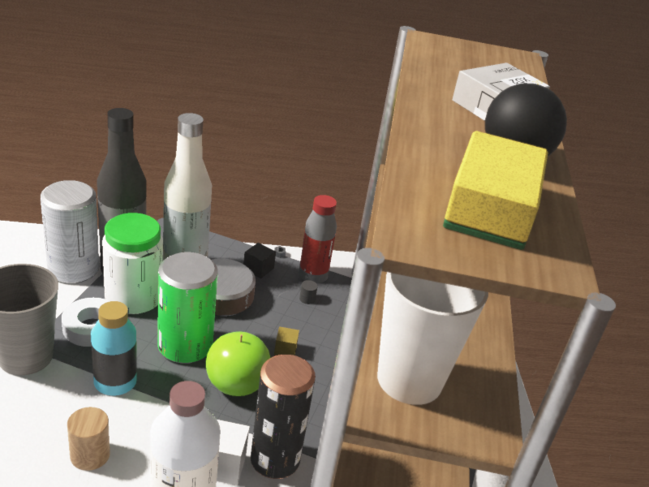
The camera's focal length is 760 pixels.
nearest pick (the block near (260, 260), the bottle near (113, 350)) ... the bottle
depth to the can near (281, 415) ... 733 millimetres
the bottle near (113, 350) distance from the block near (260, 260) ... 280 millimetres
